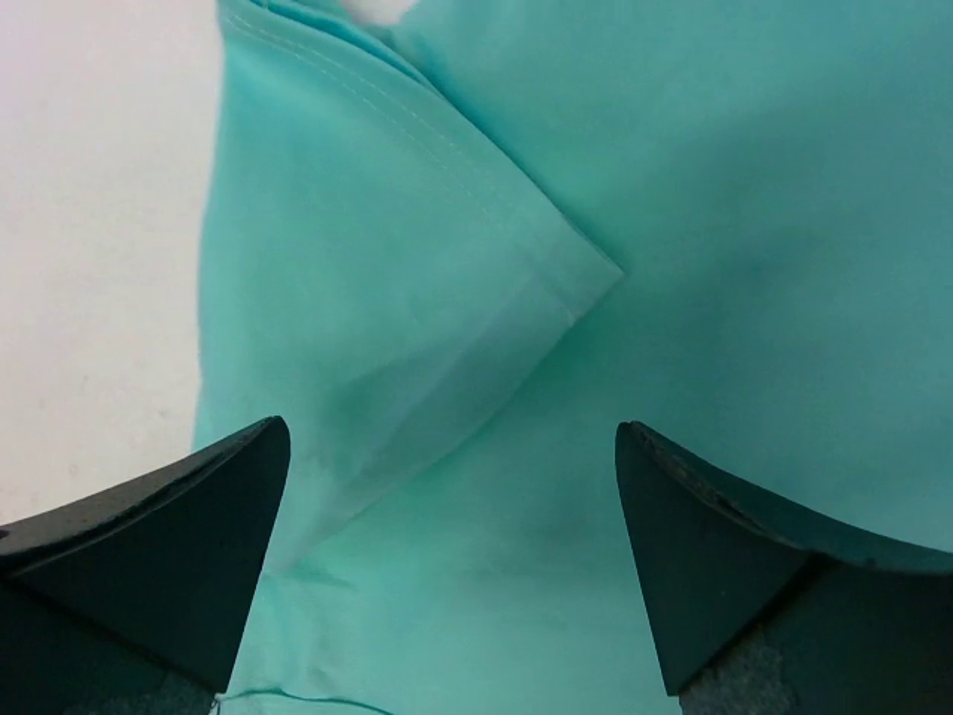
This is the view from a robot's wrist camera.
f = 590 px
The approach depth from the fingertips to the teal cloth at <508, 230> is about 5.9 cm.
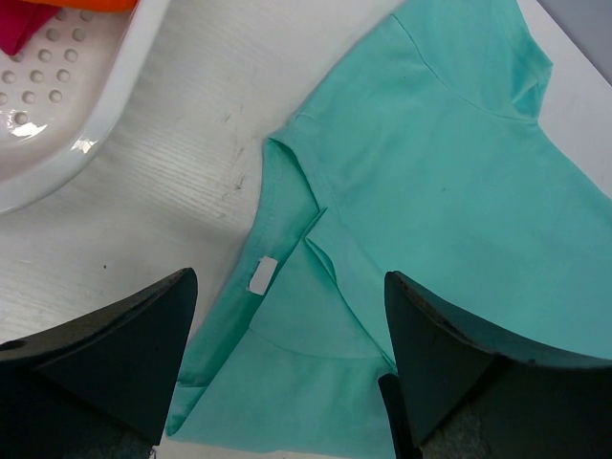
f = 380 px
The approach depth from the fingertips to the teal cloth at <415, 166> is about 15.8 cm.
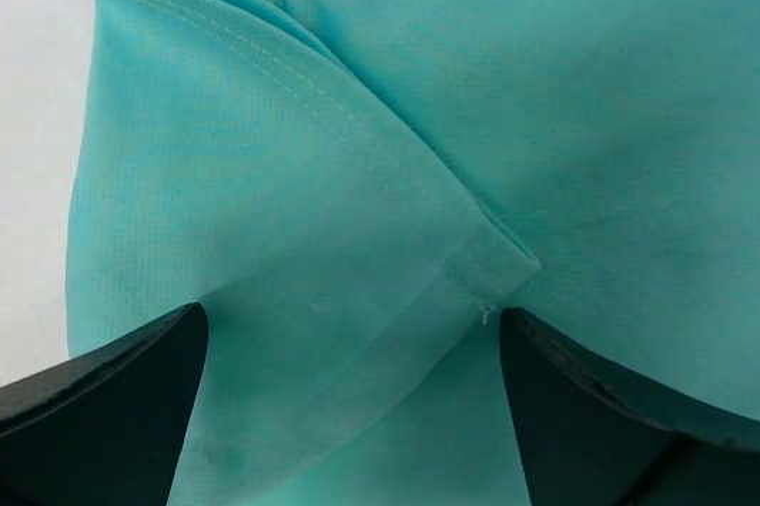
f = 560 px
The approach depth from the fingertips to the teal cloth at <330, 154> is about 3.8 cm.
